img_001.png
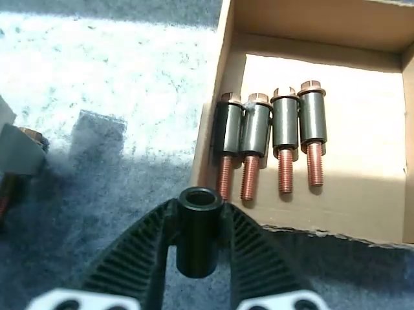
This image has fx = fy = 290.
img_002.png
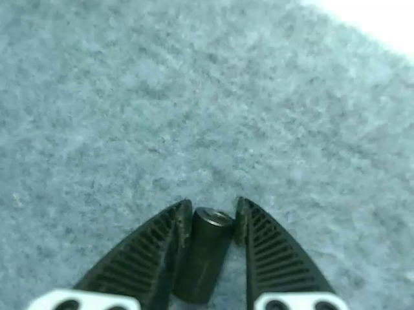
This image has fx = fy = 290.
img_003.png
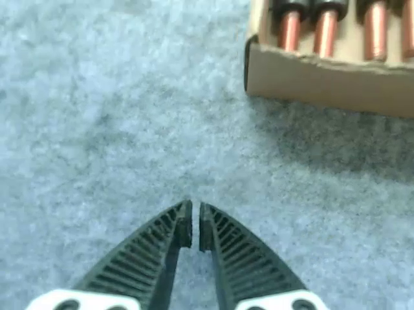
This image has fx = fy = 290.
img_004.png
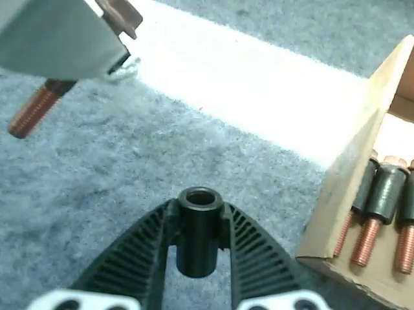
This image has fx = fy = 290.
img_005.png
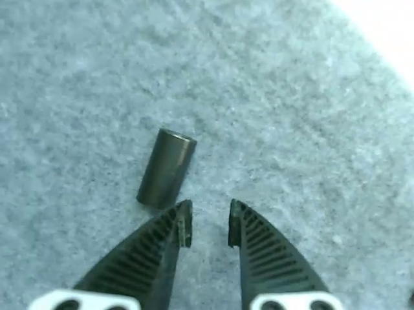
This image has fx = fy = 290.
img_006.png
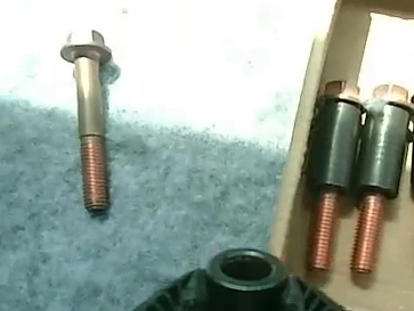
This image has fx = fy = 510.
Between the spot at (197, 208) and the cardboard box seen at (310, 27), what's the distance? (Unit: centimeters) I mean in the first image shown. That's roughly 18.0 centimetres.
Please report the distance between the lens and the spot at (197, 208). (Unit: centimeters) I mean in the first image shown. 10.7 centimetres.
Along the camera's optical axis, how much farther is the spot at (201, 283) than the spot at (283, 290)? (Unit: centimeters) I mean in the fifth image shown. About 6.6 centimetres.
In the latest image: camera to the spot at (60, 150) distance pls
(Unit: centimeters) The camera is 22.3 centimetres from the spot at (60, 150).
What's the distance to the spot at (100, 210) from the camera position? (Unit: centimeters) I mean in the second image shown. Maybe 12.9 centimetres.
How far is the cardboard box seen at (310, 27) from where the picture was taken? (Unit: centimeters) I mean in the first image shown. Around 22.1 centimetres.
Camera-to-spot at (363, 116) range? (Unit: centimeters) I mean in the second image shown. Approximately 11.0 centimetres.
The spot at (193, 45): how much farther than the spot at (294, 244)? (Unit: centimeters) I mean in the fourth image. 5.2 centimetres more distance.
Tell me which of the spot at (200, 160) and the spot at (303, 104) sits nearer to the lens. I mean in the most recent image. Looks like the spot at (303, 104).
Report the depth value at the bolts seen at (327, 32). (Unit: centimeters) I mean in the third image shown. Its depth is about 14.1 centimetres.
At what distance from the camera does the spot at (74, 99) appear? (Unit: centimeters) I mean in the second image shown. Looks like 12.5 centimetres.
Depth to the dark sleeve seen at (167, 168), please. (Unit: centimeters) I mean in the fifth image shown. 12.4 centimetres from the camera.
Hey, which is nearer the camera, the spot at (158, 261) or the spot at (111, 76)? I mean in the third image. The spot at (158, 261).
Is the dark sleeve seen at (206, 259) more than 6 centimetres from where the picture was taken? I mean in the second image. yes
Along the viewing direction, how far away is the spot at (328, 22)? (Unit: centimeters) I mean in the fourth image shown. 25.2 centimetres, roughly.
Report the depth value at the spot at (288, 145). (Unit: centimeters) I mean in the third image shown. 14.3 centimetres.
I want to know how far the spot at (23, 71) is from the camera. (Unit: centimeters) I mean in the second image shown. 12.7 centimetres.
